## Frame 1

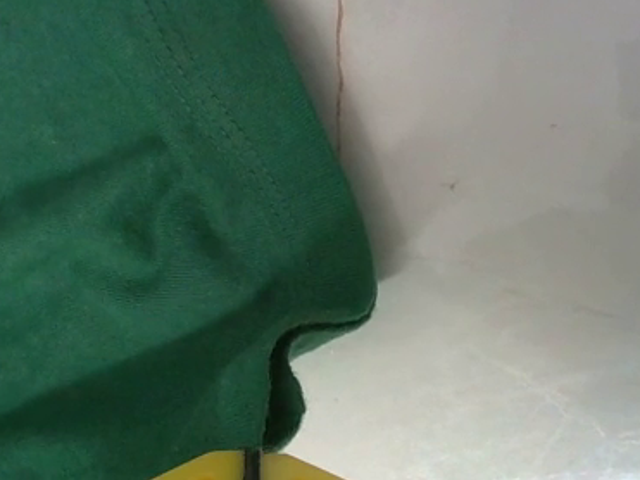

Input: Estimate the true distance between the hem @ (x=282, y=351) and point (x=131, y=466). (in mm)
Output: 60
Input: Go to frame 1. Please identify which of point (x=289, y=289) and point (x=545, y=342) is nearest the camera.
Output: point (x=545, y=342)
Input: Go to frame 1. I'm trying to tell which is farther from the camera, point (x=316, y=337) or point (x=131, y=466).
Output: point (x=131, y=466)
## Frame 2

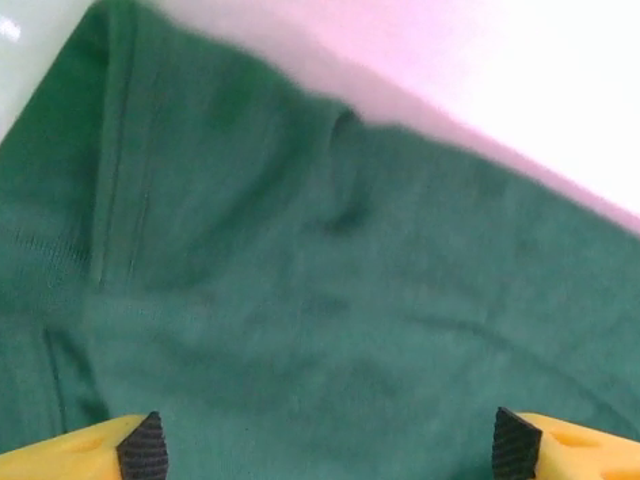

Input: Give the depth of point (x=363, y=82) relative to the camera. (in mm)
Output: 141
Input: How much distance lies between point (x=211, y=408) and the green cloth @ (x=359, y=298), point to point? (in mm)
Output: 53
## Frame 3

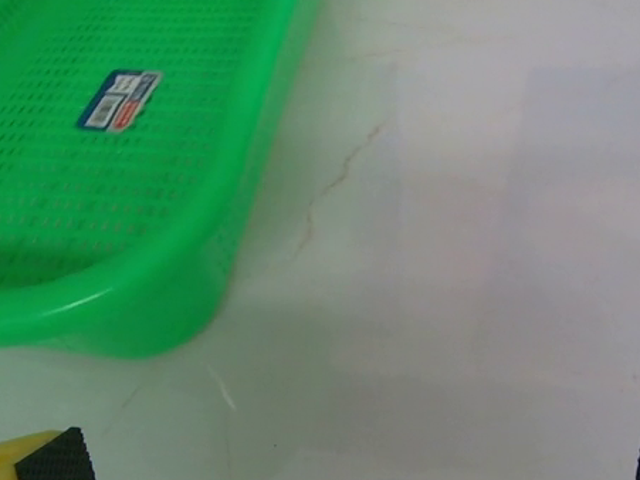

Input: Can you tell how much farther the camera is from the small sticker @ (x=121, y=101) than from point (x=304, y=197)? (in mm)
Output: 57
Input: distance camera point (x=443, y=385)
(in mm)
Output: 217
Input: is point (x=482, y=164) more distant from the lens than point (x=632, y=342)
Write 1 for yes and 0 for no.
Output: 1
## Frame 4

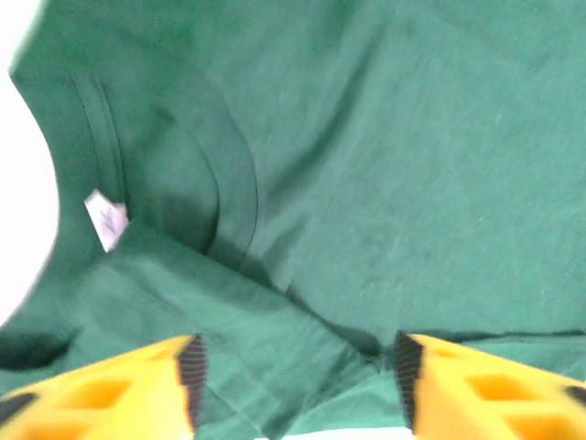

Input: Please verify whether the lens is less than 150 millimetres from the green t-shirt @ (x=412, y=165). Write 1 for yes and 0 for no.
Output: 0
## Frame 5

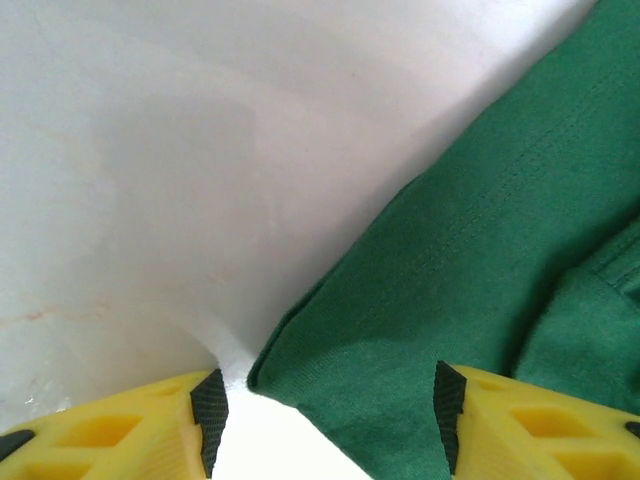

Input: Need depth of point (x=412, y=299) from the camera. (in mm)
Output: 101
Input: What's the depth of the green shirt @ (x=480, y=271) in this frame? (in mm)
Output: 106
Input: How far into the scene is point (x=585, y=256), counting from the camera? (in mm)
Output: 118
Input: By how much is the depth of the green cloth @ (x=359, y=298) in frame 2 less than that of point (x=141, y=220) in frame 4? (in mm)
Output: 41
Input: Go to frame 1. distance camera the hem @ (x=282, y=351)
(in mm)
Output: 137
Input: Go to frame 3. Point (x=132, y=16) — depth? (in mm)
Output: 395
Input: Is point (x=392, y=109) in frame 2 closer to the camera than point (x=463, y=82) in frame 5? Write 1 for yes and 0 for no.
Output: 0
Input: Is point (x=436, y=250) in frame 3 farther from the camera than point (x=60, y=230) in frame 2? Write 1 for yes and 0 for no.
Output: 1
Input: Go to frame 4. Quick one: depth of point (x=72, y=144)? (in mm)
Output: 174
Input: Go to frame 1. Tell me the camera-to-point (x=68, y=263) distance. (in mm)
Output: 162
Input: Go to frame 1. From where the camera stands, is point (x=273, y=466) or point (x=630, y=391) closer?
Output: point (x=273, y=466)
